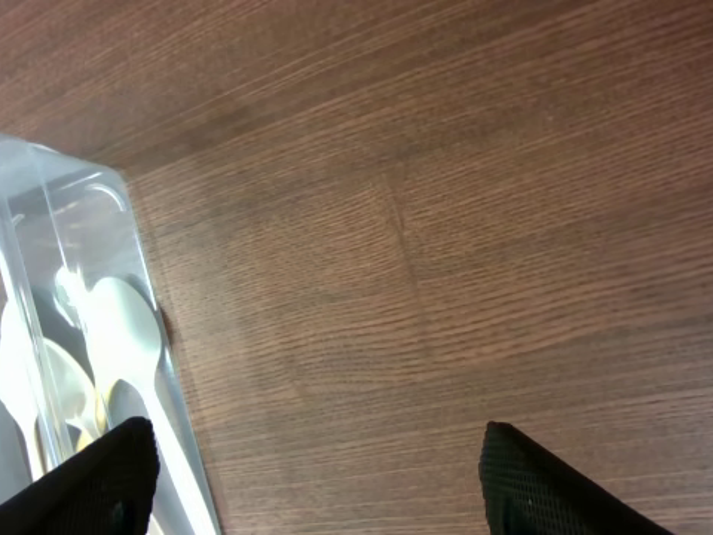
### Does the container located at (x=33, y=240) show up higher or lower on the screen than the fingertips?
higher

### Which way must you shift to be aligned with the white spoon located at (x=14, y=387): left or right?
left

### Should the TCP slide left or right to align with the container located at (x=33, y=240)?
left

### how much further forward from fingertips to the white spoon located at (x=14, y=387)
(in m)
0.160 meters

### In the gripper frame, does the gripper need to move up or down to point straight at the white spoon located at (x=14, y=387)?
down

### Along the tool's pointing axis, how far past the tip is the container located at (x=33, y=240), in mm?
209 millimeters

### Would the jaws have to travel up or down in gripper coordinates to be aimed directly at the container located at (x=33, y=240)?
down

